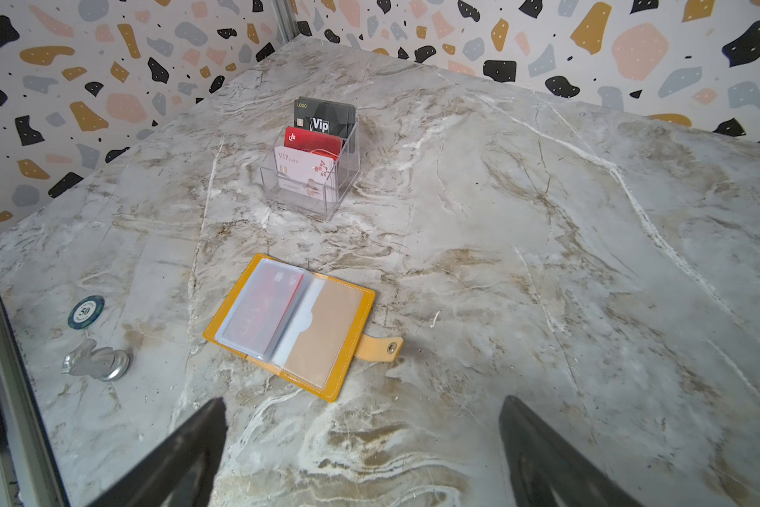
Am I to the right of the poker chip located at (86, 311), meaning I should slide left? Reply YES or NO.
YES
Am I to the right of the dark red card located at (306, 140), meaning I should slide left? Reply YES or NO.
YES
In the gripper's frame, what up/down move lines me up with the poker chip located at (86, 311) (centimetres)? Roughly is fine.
The up/down offset of the poker chip located at (86, 311) from the tool axis, in the tool frame, is 13 cm down.
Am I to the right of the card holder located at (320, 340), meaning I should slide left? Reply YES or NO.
YES
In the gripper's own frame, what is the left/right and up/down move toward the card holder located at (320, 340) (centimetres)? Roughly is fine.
To line the gripper up with the card holder located at (320, 340) in its own frame, it should move 4 cm left and 11 cm down.
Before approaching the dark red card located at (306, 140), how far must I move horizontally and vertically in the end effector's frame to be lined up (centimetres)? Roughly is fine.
It's 7 cm left and 4 cm up in the gripper's frame.
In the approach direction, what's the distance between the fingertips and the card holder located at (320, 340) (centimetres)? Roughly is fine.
It's 15 cm.
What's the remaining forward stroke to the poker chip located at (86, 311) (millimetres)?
It's 215 mm.
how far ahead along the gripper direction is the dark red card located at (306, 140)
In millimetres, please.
Around 332 mm to go.
